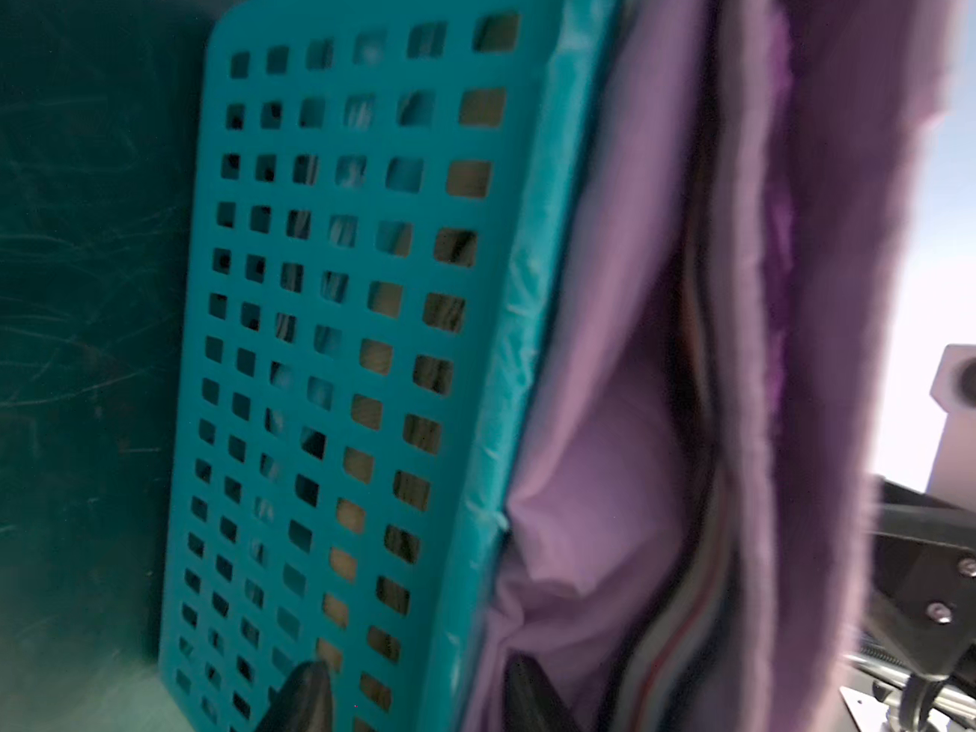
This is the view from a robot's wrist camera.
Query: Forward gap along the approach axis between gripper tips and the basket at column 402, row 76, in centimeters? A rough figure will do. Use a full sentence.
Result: Along the tool axis, the basket at column 402, row 76 sits beyond the tool tip by 3cm.
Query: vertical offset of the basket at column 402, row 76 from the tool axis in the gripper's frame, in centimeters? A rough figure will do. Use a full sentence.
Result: The TCP, moving up or down in the gripper's own frame to center on the basket at column 402, row 76, needs to go 9cm up.
